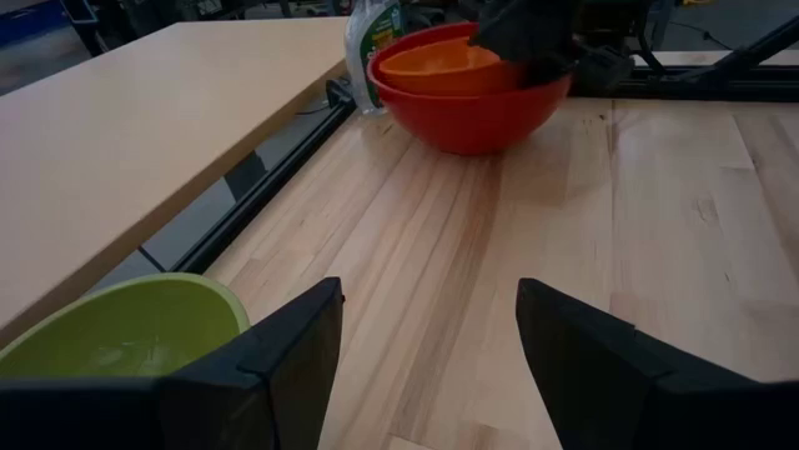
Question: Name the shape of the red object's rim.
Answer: Round

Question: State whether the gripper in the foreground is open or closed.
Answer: The gripper is open.

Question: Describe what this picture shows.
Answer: A black gripper is over a light wooden tabletop with a green bowl at the left, while an orange bowl sits inside a red one near a clear bottle at the back.

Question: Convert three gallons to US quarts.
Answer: Three US gallons is 12 quarts.

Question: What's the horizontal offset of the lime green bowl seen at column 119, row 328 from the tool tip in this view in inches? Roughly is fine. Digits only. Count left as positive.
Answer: 9

